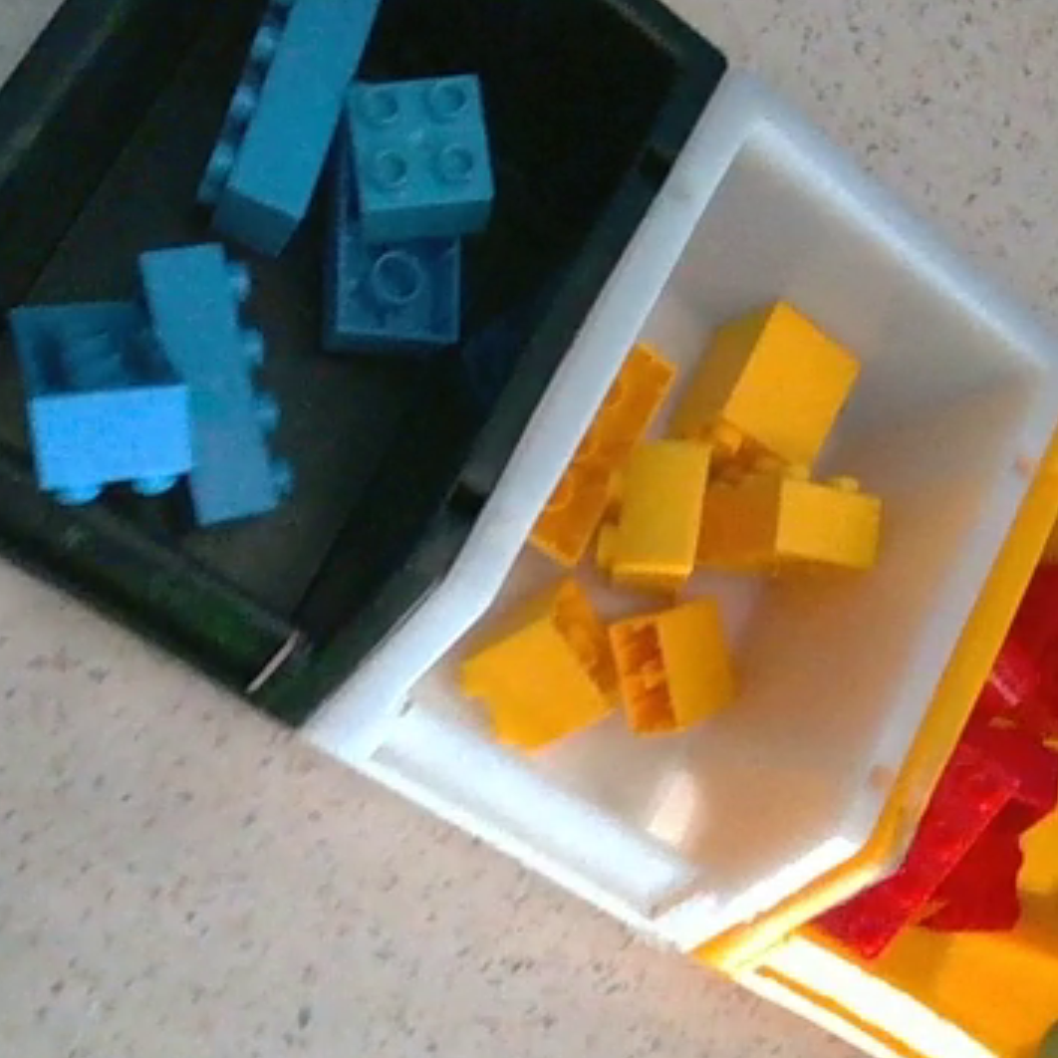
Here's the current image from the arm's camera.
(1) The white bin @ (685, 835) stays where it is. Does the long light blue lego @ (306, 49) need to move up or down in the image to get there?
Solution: down
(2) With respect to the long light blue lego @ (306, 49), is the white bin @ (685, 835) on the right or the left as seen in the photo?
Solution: right
